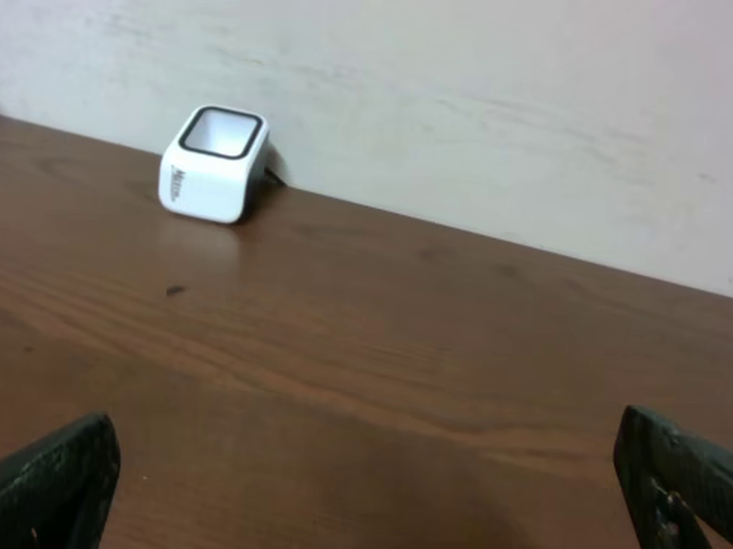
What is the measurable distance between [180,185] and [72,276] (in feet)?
0.467

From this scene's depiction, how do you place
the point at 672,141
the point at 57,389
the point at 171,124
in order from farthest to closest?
the point at 171,124 > the point at 672,141 > the point at 57,389

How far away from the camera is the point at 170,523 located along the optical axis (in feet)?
0.787

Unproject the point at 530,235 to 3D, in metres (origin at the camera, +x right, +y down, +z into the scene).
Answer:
(0.197, -0.047, 0.600)

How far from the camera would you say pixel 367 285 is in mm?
463

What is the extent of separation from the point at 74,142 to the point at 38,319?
0.361 meters

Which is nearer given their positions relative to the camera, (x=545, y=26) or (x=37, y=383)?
(x=37, y=383)

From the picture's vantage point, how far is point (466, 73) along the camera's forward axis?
52.6 centimetres

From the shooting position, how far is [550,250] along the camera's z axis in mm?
604

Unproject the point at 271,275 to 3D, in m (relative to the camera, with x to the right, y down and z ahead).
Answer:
(-0.086, 0.001, 0.446)

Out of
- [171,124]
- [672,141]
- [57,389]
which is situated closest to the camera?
[57,389]

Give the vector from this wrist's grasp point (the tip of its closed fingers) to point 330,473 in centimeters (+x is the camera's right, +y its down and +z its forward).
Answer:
(-1.9, 8.0, 18.9)

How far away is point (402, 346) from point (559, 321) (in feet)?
0.586

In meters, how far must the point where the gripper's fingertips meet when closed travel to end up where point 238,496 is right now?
0.196

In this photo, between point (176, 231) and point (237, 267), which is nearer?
point (237, 267)

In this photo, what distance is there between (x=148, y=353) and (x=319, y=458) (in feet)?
0.458

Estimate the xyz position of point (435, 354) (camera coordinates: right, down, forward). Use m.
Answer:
(0.055, 0.064, 0.396)

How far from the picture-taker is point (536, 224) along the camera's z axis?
1.942 feet

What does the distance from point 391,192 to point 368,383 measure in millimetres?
308

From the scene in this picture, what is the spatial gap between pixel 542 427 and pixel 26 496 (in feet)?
1.109

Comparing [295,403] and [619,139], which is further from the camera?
[619,139]

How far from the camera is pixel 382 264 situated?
0.503m

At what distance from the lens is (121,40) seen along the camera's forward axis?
1.872ft

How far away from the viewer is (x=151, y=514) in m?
0.242

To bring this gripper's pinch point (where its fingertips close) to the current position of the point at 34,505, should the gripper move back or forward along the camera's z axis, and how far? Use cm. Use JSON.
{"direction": "back", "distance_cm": 2.4}

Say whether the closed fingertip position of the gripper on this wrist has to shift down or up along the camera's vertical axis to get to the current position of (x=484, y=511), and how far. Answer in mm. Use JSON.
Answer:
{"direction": "down", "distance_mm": 101}

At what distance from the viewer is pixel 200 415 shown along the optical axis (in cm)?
29.9
